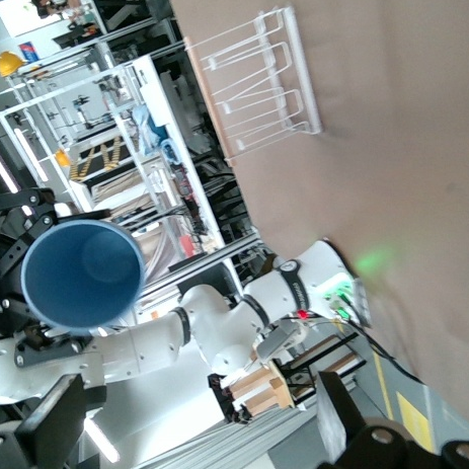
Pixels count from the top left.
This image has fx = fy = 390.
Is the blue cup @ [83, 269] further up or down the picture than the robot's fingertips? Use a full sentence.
In the picture, the blue cup @ [83, 269] appears further up.
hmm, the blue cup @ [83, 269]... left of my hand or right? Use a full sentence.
Horizontally, the blue cup @ [83, 269] is offset from the gripper to the left.
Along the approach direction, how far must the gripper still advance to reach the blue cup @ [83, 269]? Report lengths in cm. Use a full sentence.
Looking down the gripper's axis, the fingertips are behind the blue cup @ [83, 269] by 13.7 cm.
